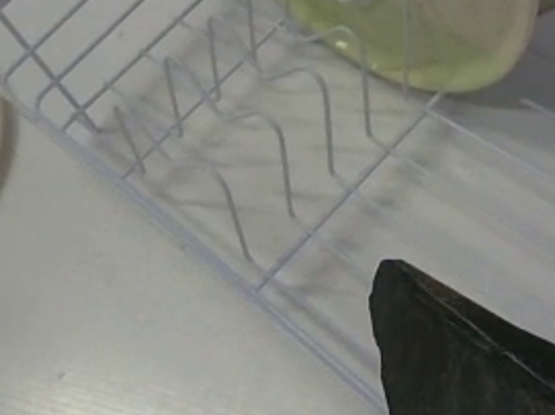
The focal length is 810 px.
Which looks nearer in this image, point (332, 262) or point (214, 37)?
point (332, 262)

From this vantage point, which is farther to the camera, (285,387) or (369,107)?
(369,107)

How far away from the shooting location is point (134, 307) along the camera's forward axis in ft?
1.436

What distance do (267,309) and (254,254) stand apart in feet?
0.109

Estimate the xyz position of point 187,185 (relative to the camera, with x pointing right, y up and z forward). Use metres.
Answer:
(-0.053, 0.013, 0.468)

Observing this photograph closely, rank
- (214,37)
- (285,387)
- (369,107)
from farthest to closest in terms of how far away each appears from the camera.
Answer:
(214,37), (369,107), (285,387)

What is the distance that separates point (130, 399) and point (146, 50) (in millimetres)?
219

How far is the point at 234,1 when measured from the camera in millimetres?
528

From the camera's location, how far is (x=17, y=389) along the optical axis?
1.409 feet

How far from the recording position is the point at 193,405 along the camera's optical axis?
404mm

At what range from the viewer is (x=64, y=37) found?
55.1cm

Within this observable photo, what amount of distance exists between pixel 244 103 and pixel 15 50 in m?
0.190

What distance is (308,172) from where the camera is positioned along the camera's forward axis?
1.486ft

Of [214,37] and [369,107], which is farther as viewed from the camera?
[214,37]

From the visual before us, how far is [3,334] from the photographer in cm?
44.8

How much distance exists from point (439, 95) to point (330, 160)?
67 millimetres

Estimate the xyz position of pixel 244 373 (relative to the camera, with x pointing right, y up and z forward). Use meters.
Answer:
(-0.017, -0.083, 0.407)

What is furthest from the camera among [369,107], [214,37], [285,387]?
[214,37]

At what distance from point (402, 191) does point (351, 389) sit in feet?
0.354

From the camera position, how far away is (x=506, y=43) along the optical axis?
364mm

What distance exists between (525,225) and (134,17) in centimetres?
29.3

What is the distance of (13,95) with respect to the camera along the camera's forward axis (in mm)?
534

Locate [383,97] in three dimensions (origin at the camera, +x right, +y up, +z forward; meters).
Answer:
(0.059, 0.063, 0.464)
